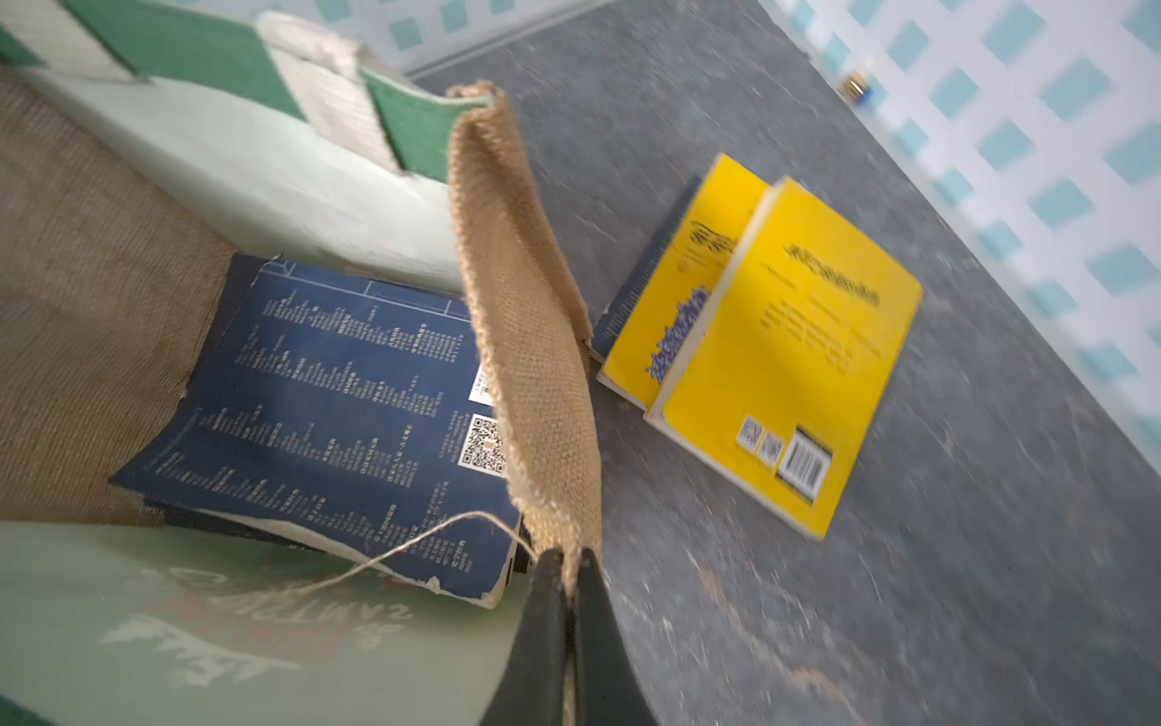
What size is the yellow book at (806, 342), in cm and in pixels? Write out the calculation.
Actual size ≈ 21.9 cm
Edge pixels: (731, 479), (865, 236)
Apparent size = sqrt((865 - 731)^2 + (479 - 236)^2) = 277 px
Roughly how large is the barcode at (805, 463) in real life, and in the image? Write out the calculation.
Actual size ≈ 3.5 cm
Edge pixels: (791, 484), (819, 445)
Apparent size = sqrt((819 - 791)^2 + (484 - 445)^2) = 48 px
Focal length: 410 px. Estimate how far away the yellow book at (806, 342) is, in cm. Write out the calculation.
Depth = focal length * actual size / apparent size = 410 * 21.9 / 277 = 32.4 cm
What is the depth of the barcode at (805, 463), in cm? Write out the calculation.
Depth = focal length * actual size / apparent size = 410 * 3.5 / 48 = 29.9 cm
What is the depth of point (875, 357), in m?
0.316
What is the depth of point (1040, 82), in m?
0.311
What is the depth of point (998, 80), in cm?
33.1
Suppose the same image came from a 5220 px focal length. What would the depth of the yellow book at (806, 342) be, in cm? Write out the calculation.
Depth = focal length * actual size / apparent size = 5220 * 21.9 / 277 = 412.7 cm
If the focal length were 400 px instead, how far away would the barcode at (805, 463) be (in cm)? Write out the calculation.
Depth = focal length * actual size / apparent size = 400 * 3.5 / 48 = 29.2 cm
